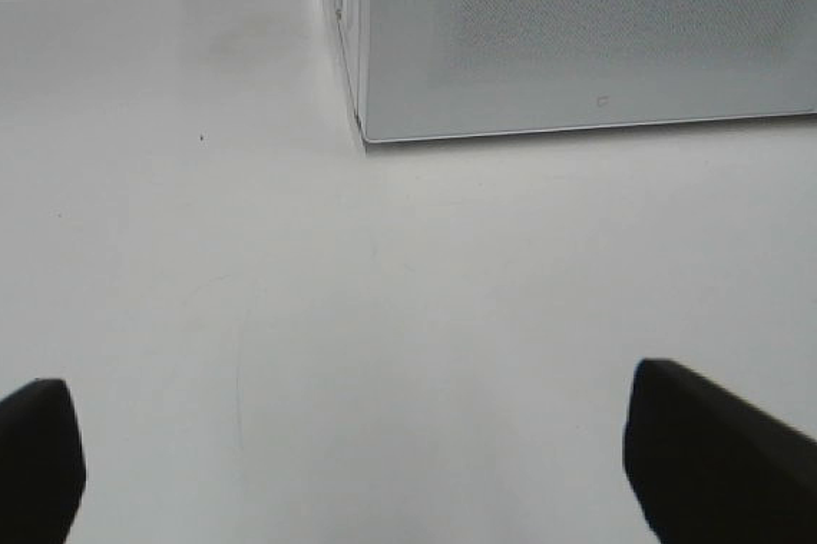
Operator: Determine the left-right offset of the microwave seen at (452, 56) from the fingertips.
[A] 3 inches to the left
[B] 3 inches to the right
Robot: [B]
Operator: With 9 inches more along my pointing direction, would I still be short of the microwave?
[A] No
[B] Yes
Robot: [B]
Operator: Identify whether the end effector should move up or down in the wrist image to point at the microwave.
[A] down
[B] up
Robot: [B]
